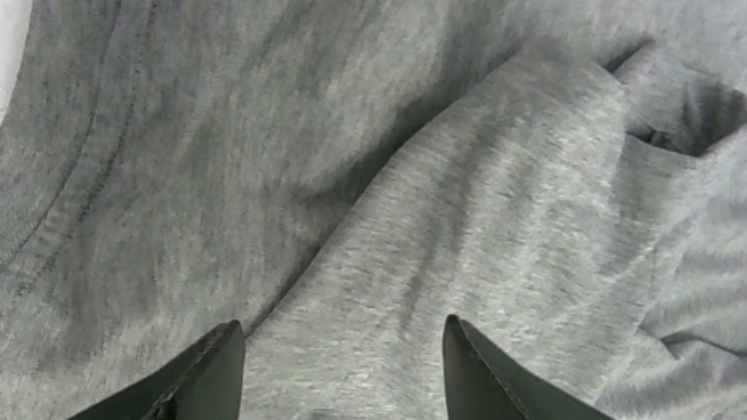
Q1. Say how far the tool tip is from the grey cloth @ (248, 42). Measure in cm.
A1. 7.8 centimeters

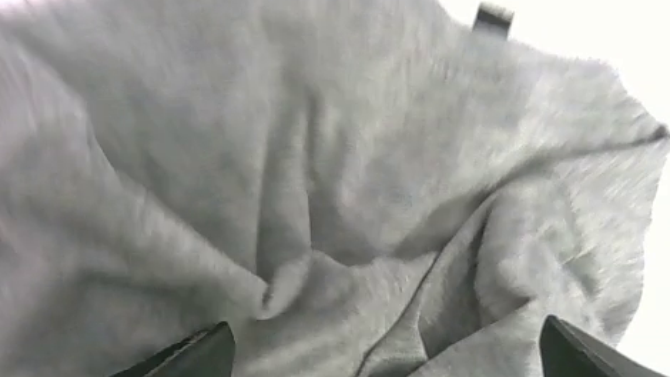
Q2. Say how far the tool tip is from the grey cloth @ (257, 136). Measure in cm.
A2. 7.2 centimeters

